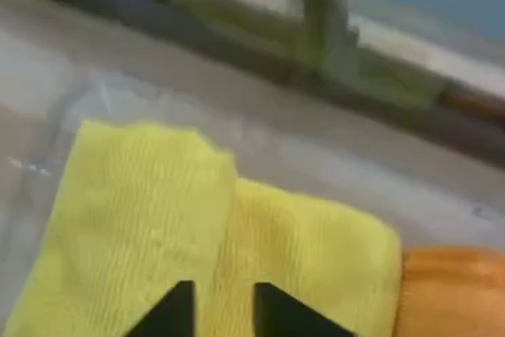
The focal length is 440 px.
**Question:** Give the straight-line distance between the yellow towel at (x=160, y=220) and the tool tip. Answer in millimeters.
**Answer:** 47

